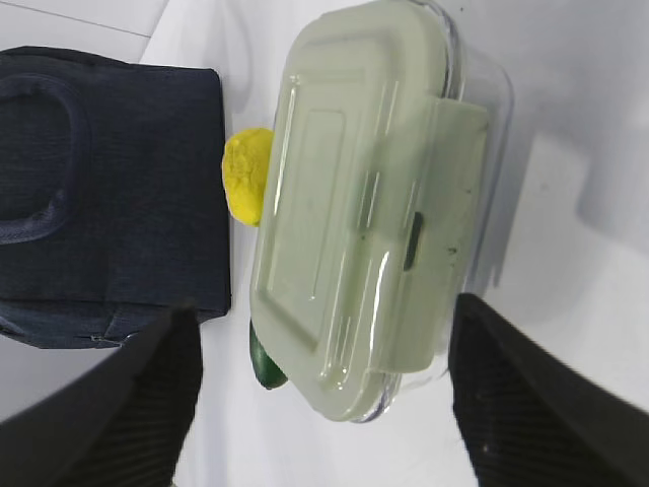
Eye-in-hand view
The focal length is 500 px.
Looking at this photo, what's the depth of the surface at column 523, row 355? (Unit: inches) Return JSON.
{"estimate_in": 3.5}
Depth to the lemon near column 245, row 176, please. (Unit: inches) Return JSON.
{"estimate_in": 11.9}
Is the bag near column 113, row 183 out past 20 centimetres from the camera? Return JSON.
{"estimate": true}
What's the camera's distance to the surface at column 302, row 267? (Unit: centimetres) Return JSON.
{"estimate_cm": 18.6}
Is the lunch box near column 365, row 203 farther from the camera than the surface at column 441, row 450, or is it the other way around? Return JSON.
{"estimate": "surface at column 441, row 450"}
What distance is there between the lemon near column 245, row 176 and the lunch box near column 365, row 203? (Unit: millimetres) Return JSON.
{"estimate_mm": 164}
